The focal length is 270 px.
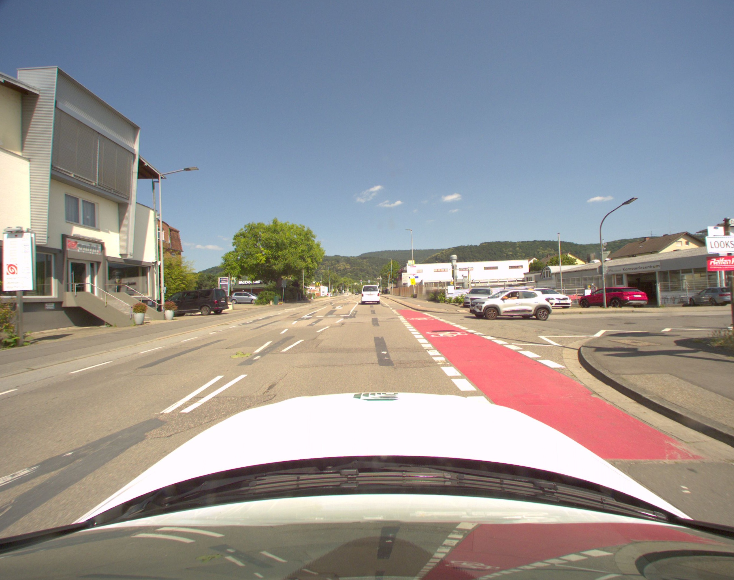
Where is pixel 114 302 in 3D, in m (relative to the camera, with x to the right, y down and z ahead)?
(-15.30, 0.80, 16.32)

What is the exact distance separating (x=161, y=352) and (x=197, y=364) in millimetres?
2883

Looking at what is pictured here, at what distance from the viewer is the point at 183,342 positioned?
9.69 meters

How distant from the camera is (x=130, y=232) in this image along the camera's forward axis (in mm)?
18455

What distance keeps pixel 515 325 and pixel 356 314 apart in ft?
31.1

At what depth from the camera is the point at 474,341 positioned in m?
7.57

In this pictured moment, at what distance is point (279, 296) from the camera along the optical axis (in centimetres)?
3550

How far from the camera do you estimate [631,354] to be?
5139 mm

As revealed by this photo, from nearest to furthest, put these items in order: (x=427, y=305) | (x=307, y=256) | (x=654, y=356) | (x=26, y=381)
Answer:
1. (x=654, y=356)
2. (x=26, y=381)
3. (x=427, y=305)
4. (x=307, y=256)

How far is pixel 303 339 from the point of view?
28.0 feet

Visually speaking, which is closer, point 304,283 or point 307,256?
point 307,256

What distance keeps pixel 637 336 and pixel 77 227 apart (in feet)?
82.9

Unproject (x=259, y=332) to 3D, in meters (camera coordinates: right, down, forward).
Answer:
(-4.44, 1.73, 10.84)

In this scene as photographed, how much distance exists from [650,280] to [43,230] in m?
67.1

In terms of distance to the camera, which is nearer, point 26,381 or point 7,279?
point 26,381

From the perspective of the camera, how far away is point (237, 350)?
7.45 metres

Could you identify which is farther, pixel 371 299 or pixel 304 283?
pixel 304 283

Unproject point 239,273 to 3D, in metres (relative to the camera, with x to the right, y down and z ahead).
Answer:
(-17.33, -1.98, 35.79)

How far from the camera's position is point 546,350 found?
6.14m

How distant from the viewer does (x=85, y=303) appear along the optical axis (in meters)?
14.8

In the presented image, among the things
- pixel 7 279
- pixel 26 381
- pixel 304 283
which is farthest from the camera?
pixel 304 283

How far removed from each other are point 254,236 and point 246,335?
29797mm

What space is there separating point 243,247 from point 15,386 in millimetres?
31702
